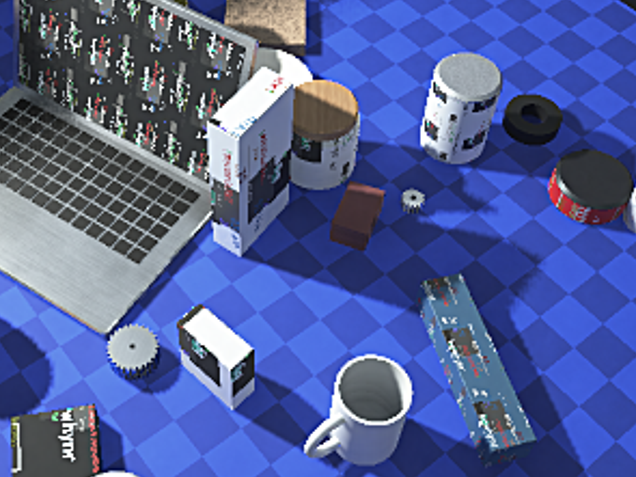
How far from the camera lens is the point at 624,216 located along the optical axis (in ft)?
3.330

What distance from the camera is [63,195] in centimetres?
97.4

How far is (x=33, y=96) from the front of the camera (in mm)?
1058

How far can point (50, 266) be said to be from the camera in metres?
0.921

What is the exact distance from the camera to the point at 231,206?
0.893m

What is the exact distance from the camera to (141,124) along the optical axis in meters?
0.993

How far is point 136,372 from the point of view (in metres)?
0.855

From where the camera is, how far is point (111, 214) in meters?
0.963

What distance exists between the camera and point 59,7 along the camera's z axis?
972 mm
